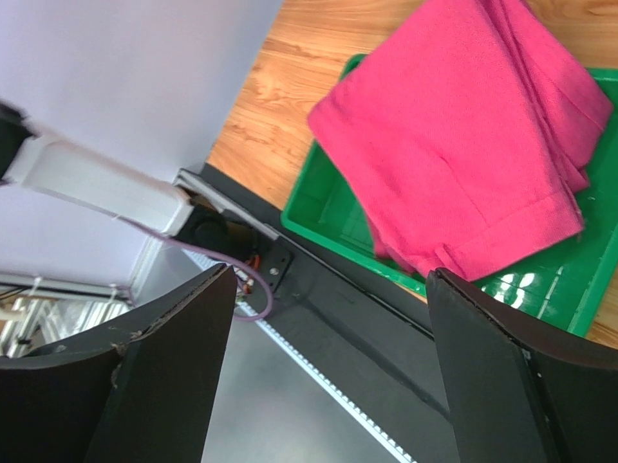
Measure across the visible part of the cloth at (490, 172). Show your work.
True span ≈ 27.6 cm
Endpoints: (377, 48), (554, 243)
Apparent span = √((554 - 377)² + (243 - 48)²) = 263 px
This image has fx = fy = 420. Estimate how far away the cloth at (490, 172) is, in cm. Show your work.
Depth = focal length × true span / apparent span = 420 × 27.6 / 263 = 44.1 cm
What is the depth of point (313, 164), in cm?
55.9
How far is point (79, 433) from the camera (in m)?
0.06
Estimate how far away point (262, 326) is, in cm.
61.3
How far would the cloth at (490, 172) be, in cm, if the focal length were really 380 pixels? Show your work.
Depth = focal length × true span / apparent span = 380 × 27.6 / 263 = 39.9 cm
